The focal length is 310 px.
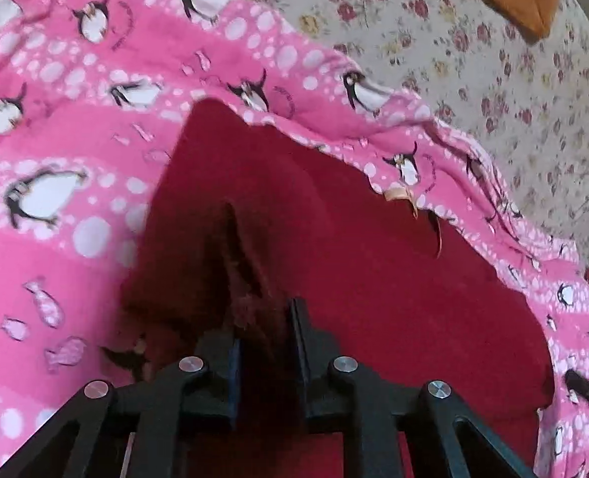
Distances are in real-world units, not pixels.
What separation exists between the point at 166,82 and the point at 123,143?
0.338ft

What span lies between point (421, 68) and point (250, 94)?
0.693 ft

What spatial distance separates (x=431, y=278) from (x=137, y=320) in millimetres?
218

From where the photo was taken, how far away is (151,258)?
123 millimetres

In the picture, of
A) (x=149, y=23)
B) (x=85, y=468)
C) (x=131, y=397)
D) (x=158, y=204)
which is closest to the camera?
(x=85, y=468)

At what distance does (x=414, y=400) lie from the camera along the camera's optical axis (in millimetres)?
72

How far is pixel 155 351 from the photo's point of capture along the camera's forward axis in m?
0.12

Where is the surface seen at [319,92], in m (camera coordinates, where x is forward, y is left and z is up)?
(0.283, -0.027, 0.145)

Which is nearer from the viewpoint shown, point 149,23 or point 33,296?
point 33,296

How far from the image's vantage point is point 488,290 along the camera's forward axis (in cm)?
28.2

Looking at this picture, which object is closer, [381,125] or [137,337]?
[137,337]

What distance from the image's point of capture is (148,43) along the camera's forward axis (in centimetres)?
22.9

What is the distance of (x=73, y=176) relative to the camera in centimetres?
14.4

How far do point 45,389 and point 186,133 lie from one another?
0.16m

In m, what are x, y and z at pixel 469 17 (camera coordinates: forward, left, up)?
(0.287, -0.246, 0.292)

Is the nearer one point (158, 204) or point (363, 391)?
point (363, 391)

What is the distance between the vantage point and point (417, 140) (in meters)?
0.33

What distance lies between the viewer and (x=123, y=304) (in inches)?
4.92

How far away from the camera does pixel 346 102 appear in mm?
287

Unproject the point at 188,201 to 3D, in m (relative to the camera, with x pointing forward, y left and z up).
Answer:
(0.147, 0.053, 0.019)

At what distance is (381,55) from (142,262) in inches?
12.82

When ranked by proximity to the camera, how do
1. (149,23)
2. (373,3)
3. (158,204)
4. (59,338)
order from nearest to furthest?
(59,338)
(158,204)
(149,23)
(373,3)
